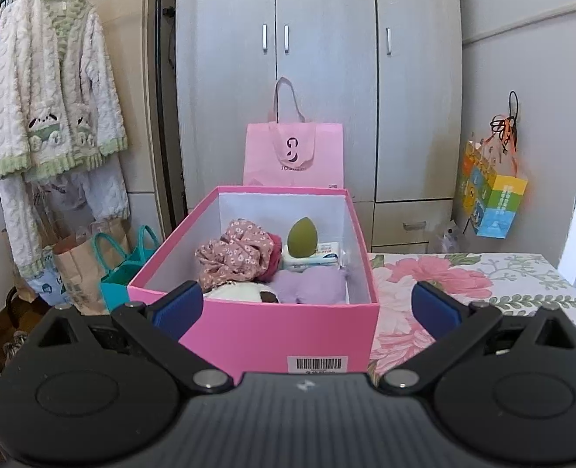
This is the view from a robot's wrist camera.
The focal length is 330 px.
Relative to the camera, the white-and-brown plush at x=239, y=292 sits at a depth of 0.316 m.
Relative to the camera, pixel x=368, y=343 sits at a depth of 0.242 m.
Relative to the camera, the floral pink scrunchie at x=235, y=252 sits at a depth of 0.341 m.
Relative to the camera, the green egg-shaped sponge at x=302, y=237 sits at a depth of 0.421 m.
Relative to the camera, the pink box at x=256, y=327 sits at a depth of 0.241 m.
Relative to the camera, the grey wardrobe at x=318, y=69 sits at a depth of 0.984 m.
The pink tote bag at x=294, y=156 is at a depth of 0.998 m.
In this image, the depth of the cardigan at x=51, y=104 is roughly 0.748 m.
